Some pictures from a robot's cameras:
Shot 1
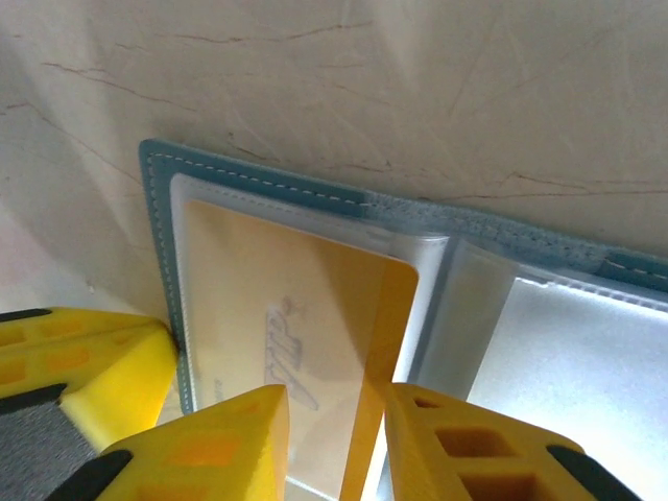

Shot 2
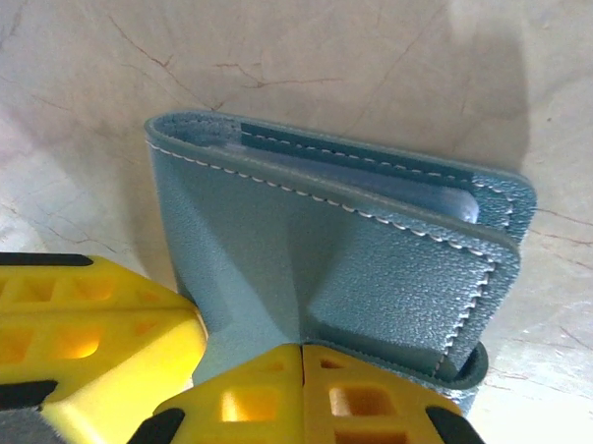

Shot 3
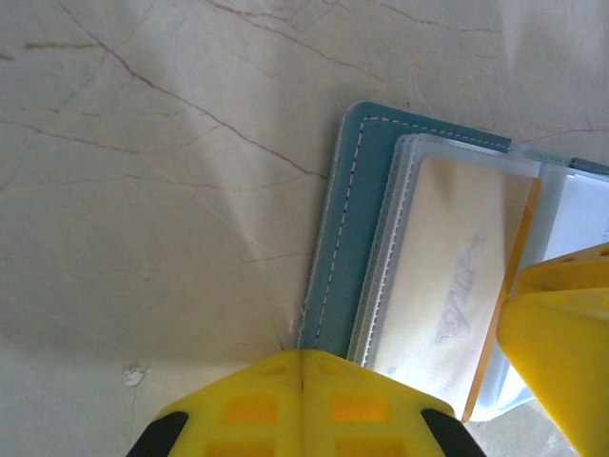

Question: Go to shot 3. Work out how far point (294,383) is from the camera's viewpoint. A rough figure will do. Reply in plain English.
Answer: 72mm.

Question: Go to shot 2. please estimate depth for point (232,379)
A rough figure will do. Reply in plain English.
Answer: I'd estimate 73mm.

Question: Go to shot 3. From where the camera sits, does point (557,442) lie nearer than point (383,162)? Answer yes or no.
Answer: No.

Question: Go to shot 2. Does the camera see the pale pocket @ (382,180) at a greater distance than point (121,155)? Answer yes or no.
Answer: No.

